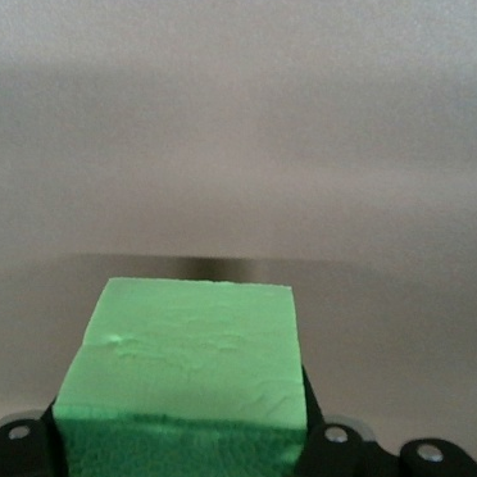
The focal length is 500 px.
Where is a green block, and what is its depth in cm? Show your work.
Position in the image: (181, 401)
Opposite edges: (58, 397), (303, 397)
Size in the image = 303 - 58 = 245 px
Real size ≈ 6.0 cm
Depth = focal length · real size / size in the image = 500 · 6.0 / 245 = 12.2 cm
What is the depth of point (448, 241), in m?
0.191
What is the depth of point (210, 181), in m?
0.185
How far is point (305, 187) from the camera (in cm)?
18.5
